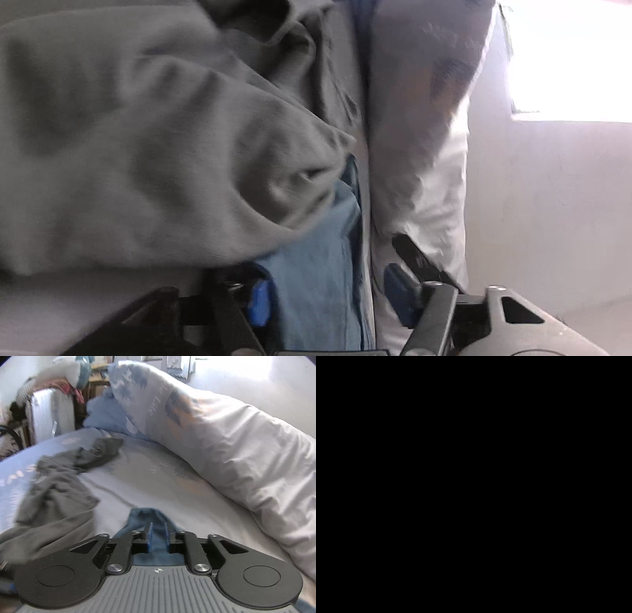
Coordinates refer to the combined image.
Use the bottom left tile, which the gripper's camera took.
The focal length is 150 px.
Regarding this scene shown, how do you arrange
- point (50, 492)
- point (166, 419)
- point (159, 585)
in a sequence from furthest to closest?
point (166, 419) > point (50, 492) > point (159, 585)

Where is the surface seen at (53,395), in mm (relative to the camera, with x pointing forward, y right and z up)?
(641, -681, 615)

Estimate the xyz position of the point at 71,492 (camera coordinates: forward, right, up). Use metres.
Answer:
(0.242, -0.158, -0.005)

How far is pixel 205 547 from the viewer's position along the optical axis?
85mm

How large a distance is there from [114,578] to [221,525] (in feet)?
0.82

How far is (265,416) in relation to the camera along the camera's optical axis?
338 millimetres

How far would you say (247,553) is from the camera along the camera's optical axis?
6.3 cm

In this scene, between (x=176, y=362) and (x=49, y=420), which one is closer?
(x=176, y=362)

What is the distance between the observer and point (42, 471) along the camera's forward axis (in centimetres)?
28.2

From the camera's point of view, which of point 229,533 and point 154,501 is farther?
point 154,501

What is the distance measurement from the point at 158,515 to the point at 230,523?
14.7 cm

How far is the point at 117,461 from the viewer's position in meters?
0.42

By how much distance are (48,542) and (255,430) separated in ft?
1.65

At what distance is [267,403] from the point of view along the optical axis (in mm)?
554

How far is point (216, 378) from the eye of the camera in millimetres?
670

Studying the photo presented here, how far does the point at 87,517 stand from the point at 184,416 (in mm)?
286

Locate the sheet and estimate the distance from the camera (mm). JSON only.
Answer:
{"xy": [158, 478], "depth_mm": 364}

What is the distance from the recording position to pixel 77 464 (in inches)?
13.59
